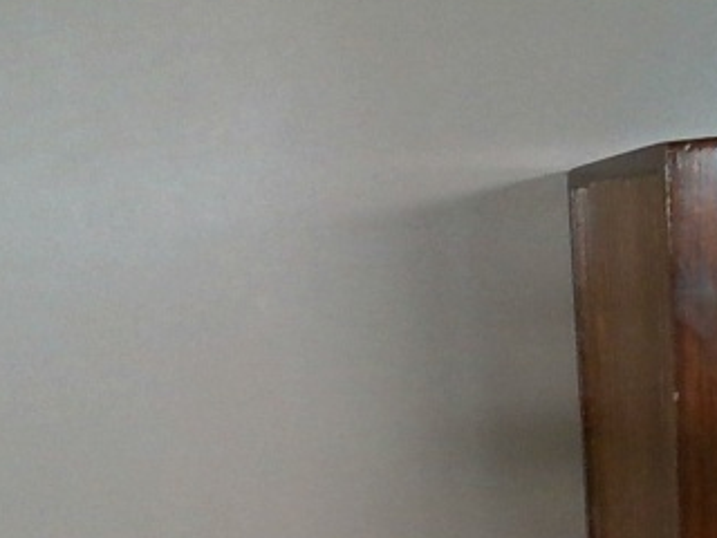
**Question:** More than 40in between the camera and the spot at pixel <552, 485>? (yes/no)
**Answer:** no

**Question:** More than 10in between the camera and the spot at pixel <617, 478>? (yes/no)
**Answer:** yes

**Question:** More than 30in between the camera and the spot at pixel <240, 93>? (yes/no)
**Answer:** no

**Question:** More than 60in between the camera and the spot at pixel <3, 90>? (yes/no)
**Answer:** no

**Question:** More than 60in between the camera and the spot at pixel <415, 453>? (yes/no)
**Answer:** no

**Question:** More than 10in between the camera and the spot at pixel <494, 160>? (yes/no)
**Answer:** yes

